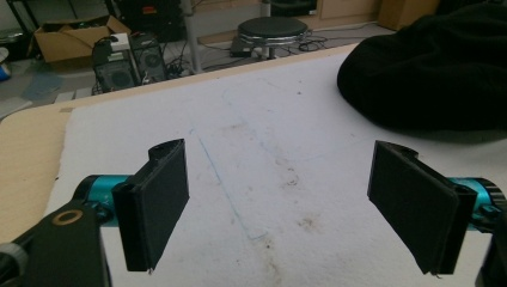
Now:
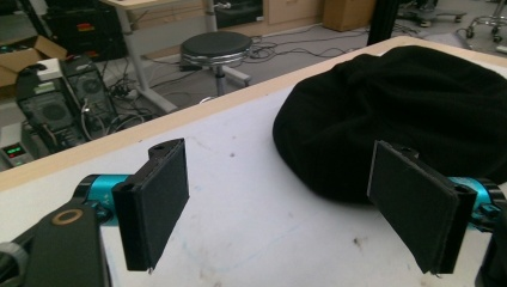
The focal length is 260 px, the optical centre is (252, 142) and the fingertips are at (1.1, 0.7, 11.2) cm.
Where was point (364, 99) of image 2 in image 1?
[432, 40]
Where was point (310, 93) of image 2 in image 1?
[375, 46]
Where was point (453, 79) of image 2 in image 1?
out of view
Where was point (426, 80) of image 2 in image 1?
[499, 27]
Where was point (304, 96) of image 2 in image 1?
[370, 47]
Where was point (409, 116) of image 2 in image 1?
[477, 55]
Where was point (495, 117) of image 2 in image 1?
out of view
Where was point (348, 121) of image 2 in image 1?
[415, 57]
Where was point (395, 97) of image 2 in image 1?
[465, 38]
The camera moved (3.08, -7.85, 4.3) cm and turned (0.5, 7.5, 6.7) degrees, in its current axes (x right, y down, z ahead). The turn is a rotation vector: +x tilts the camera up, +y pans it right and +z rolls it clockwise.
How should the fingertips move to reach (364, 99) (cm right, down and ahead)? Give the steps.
Same point in image 1: (432, 40)
Lens distortion: small
Without the rotation = (432, 40) rotated by (-0.5, -7.5, -6.7) degrees = (374, 33)
Disparity in y = 33 − 99 = -66 px
Pixels from centre = 33 − 142 = -109 px
Depth = (focal length × move down − pixels from centre × move ahead) ÷ disparity = (260 × (-7.85) − (-109) × 4.3) ÷ (-66) = (-2041 − (-468.7)) ÷ (-66) = -1572.3 ÷ (-66) = 23.8 cm
Right of the camera ≈ 10.4 cm
Down from the camera ≈ -4.0 cm
From the fingertips = (right, down, depth) − fingertips = (10.4, -4.0, 23.8) − (1.1, 0.7, 11.2) = (9.3, -4.7, 12.6) cm
Between the fingers? no
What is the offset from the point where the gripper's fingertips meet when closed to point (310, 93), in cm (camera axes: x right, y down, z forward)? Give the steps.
Same point in image 1: (375, 46)
Lens distortion: small
Without the rotation = (375, 46) rotated by (-0.5, -7.5, -6.7) degrees = (324, 42)
Disparity in y = 42 − 93 = -51 px
Pixels from centre = 42 − 142 = -100 px
Depth = (focal length × move down − pixels from centre × move ahead) ÷ disparity = (260 × (-7.85) − (-100) × 4.3) ÷ (-51) = (-2041 − (-430)) ÷ (-51) = -1611 ÷ (-51) = 31.6 cm
Right of the camera = (x − centre x) × depth ÷ focal length = (310 − 252) × 31.6 ÷ 260 = 7.0 cm
Down from the camera = (y − centre y) × depth ÷ focal length = (93 − 142) × 31.6 ÷ 260 = -6.0 cm
From the fingertips = (right, down, depth) − fingertips = (7.0, -6.0, 31.6) − (1.1, 0.7, 11.2) = (5.9, -6.7, 20.4) cm
Between the fingers? no
